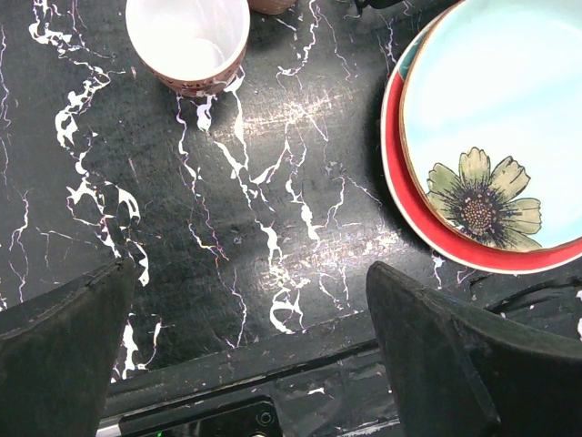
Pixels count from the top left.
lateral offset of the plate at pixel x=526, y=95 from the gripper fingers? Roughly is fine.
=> 0.21 metres to the right
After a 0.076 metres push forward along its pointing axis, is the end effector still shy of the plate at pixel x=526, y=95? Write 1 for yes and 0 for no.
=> 1
